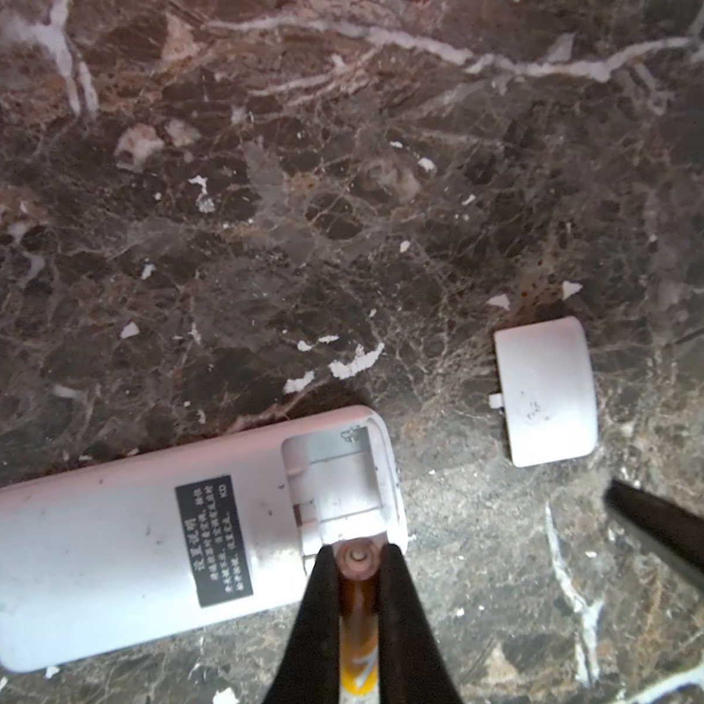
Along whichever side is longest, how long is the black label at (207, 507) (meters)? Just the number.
0.037
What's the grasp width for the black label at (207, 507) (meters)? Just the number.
0.017
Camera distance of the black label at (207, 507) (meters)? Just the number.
0.123
